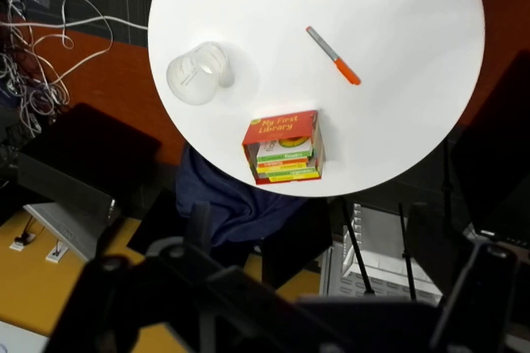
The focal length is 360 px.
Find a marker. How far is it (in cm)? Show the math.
Pixel: (340, 64)
Edges: (306, 28), (358, 84)
Size in the image = sqrt((358 - 306)^2 + (84 - 28)^2) = 76 px
True size: about 13.9 cm
Distance = focal length * true size / size in the image = 360 * 13.9 / 76 = 65.8 cm
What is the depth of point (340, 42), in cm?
63.2
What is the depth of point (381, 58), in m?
0.63
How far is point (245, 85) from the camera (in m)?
0.72
